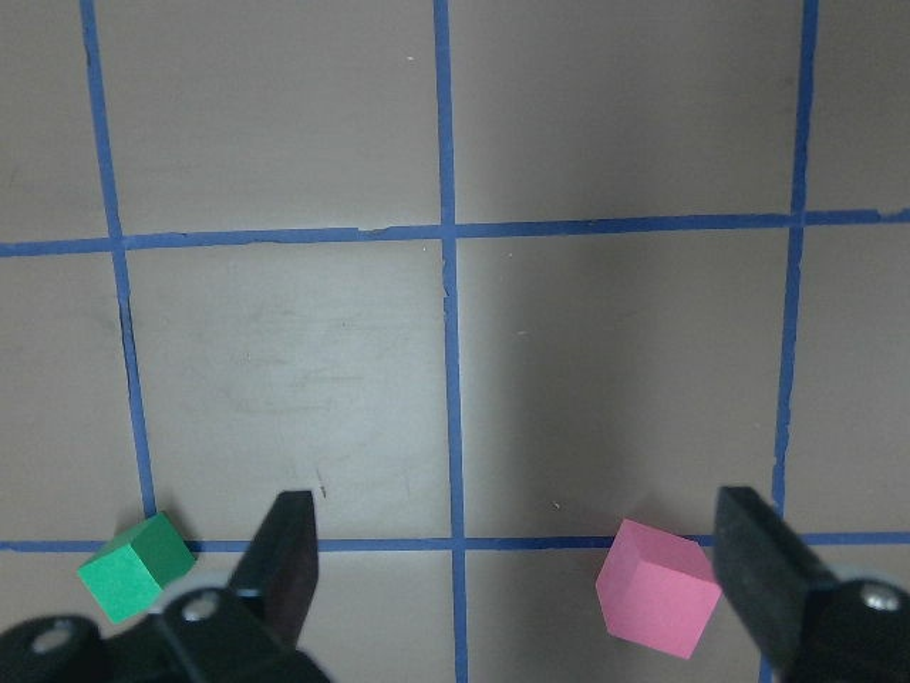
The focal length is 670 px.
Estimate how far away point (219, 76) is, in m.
0.451
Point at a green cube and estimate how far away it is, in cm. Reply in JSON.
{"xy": [131, 569], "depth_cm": 46.8}
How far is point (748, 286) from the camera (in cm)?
46.5
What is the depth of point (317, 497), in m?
0.508
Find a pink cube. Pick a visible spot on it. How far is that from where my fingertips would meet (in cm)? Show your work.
Where the fingertips would meet: pixel (514, 501), depth ≈ 15.9 cm
Pink cube: pixel (659, 591), depth ≈ 44.4 cm
Forward = object depth − fingertip depth = 44.4 − 15.9 = 28.5 cm
Right of the fingertips ≈ 11.7 cm
Down from the fingertips ≈ 12.9 cm
Straight-line distance = √(forward² + right² + down²) = √(28.5² + 11.7² + 12.9²) = 33.4 cm
